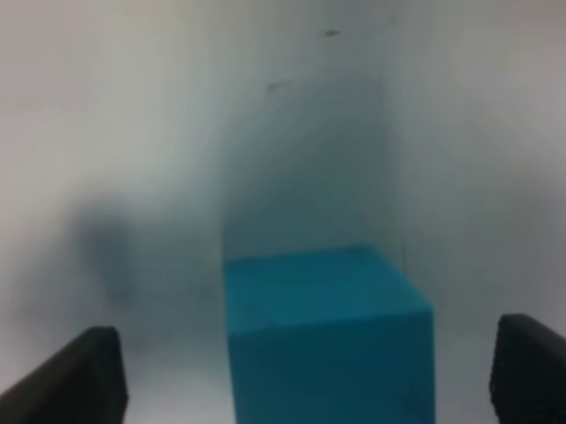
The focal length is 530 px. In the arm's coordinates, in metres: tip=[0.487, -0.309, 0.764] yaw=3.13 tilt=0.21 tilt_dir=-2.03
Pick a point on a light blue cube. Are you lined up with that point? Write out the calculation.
Light blue cube: at (331, 344)
Where the gripper would land: (301, 352)
Gap right in the picture: about 0.002 m
Gap up in the picture: about 0.012 m
Picture right, in the arm's axes = (cos(yaw), sin(yaw)) = (cos(3.13), sin(3.13)) = (-1.000, 0.012)
Picture up, in the arm's axes = (-sin(yaw), cos(yaw)) = (-0.012, -1.000)
Move = gap right * picture right + gap up * picture up = 0.002 * (-1.000, 0.012) + 0.012 * (-0.012, -1.000) = (-0.002, -0.012) m
Target = tip + move = (0.487, -0.309) + (-0.002, -0.012) = (0.485, -0.321) m
Distance to move = sqrt((-0.002)^2 + (-0.012)^2) = 0.012 m
Lined up (within 0.02 m)? 0.012 < 0.02, so yes
